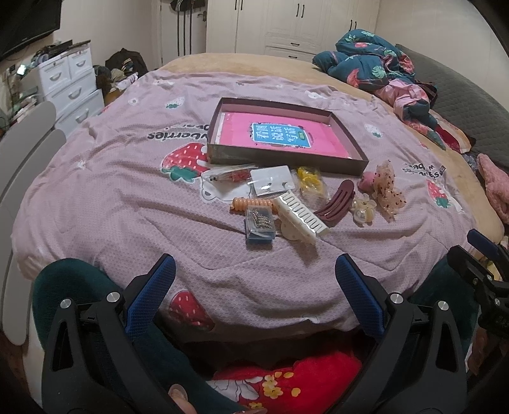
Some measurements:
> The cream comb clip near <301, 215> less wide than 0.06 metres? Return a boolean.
true
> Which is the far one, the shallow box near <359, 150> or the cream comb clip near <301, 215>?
shallow box
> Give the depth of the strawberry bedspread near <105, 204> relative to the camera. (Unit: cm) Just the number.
23.9
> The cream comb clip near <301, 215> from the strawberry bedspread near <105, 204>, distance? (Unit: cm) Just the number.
28.5
